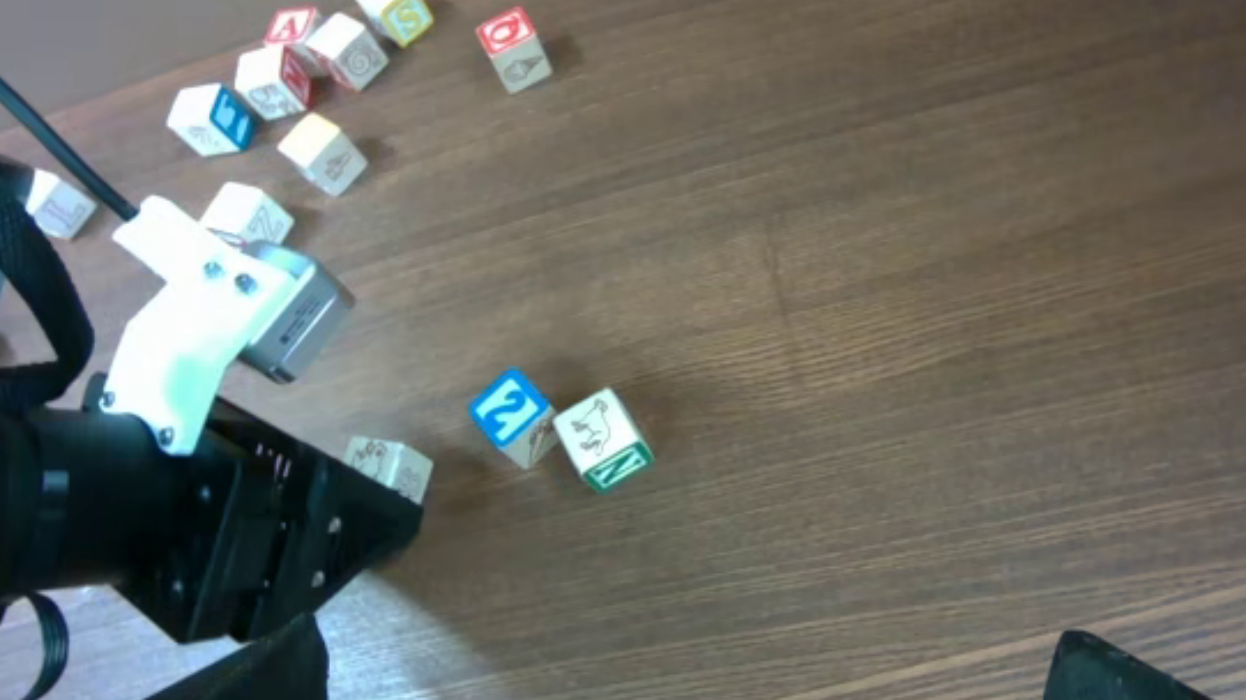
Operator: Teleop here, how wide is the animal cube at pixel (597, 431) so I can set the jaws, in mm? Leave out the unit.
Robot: 29
